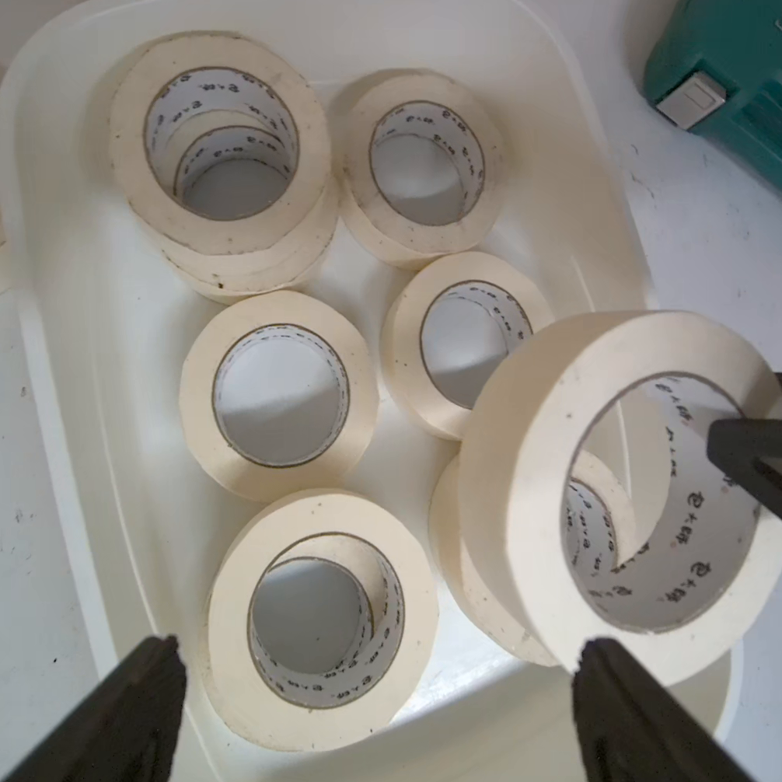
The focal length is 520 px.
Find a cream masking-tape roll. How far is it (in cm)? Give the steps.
Position in the image: (288, 706)
Endpoints: (209, 595), (430, 650)
Span in pixels = √((430 − 209)² + (650 − 595)²) = 228 px
Real span ≈ 11.6 cm
Distance = focal length × real span / span in pixels = 520 × 11.6 / 228 = 26.5 cm
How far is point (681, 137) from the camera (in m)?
0.437
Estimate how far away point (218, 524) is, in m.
0.322
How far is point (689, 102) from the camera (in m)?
0.412
